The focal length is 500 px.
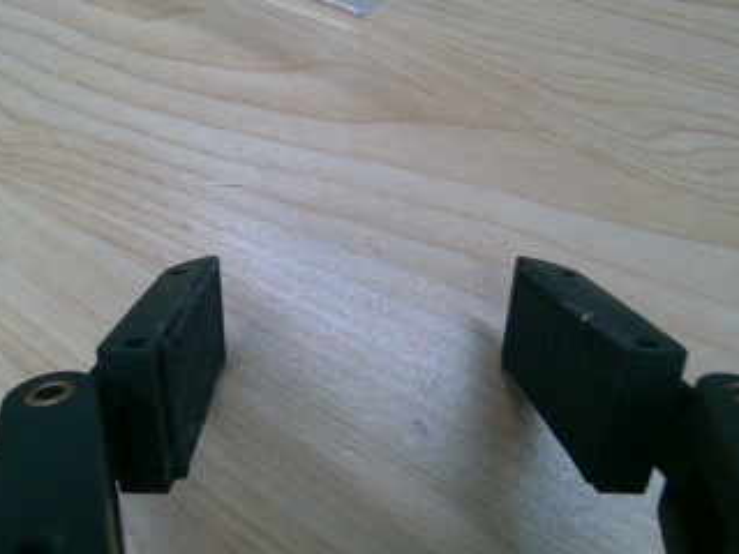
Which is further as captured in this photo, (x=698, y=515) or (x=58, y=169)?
(x=58, y=169)

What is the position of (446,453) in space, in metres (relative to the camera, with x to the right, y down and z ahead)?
(0.015, 0.036, 0.103)

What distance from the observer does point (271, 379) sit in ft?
0.351

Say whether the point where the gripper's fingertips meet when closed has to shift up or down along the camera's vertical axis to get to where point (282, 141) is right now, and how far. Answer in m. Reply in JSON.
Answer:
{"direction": "up", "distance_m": 0.044}

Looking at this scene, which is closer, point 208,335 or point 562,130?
point 208,335

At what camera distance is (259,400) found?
0.105 meters

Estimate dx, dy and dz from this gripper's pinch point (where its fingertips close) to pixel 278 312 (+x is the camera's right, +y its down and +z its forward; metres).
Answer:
(-0.020, 0.002, 0.002)

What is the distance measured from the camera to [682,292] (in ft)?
0.412

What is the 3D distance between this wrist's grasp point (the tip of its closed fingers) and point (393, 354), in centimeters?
1.2

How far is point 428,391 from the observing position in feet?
0.356

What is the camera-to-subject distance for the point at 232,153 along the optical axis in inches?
5.35

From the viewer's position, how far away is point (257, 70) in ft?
0.496

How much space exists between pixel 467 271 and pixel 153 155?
8.9cm

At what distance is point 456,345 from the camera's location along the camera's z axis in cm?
11.4

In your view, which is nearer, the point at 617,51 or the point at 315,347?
the point at 315,347

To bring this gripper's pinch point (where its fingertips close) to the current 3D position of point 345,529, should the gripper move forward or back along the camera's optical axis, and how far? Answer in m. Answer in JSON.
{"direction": "back", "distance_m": 0.018}

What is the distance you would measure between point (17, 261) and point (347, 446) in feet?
0.301

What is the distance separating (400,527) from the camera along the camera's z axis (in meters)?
0.095

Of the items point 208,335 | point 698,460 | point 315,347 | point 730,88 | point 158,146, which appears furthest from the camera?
point 730,88

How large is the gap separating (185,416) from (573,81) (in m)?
0.147

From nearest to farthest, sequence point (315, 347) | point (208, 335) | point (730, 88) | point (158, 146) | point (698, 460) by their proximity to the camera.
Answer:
point (698, 460) → point (208, 335) → point (315, 347) → point (158, 146) → point (730, 88)

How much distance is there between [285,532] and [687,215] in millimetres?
124

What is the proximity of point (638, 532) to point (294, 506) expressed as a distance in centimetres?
6.5

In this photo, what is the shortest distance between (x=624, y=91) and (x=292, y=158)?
0.335 ft

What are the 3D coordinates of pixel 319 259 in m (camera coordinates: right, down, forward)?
(-0.012, -0.004, 0.122)

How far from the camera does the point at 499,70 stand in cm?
15.7

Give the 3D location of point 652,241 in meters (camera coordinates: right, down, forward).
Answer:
(0.070, -0.009, 0.132)
